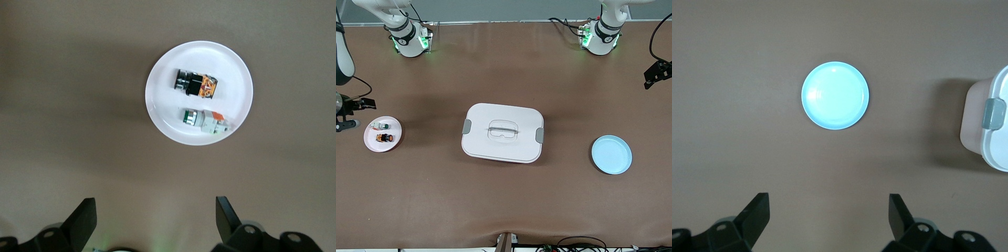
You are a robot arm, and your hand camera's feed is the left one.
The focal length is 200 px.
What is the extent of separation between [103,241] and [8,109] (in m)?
0.40

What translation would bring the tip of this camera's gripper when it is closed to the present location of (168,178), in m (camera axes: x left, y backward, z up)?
(-0.009, -0.280, -0.052)

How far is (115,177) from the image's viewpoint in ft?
1.48

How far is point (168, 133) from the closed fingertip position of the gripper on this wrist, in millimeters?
225

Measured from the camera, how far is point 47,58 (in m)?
0.35

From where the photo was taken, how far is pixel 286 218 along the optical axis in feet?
1.54

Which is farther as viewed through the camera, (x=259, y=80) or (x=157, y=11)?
(x=259, y=80)

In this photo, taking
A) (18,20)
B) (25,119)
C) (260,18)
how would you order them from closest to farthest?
(260,18) → (18,20) → (25,119)

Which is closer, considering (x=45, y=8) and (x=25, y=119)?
(x=45, y=8)

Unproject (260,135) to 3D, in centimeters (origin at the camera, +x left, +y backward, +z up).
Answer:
(-17.5, -39.0, -1.6)

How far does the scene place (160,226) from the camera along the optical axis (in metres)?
0.50

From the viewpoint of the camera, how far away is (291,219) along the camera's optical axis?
0.47 metres

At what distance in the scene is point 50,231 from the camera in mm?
105

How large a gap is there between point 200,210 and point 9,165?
449mm

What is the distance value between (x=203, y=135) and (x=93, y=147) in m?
0.23

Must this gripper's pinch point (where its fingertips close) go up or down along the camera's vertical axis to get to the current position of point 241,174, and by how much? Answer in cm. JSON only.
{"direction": "down", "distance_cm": 4.0}

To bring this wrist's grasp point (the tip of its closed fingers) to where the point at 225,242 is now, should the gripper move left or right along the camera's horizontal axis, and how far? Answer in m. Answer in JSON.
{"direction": "right", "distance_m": 0.040}

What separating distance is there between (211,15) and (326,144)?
0.33 m

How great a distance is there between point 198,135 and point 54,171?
329 millimetres

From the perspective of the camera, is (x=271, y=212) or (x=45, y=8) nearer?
(x=45, y=8)

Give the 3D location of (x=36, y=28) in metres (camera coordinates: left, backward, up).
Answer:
(0.222, -0.336, 0.165)

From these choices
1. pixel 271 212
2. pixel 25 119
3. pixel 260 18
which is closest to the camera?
pixel 260 18

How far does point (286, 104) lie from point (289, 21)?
13.6 centimetres

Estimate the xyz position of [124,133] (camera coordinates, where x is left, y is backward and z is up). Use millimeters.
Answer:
(90, -405, -13)

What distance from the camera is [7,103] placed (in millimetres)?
393

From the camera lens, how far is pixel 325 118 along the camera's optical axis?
1.211 ft

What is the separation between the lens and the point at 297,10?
305 mm
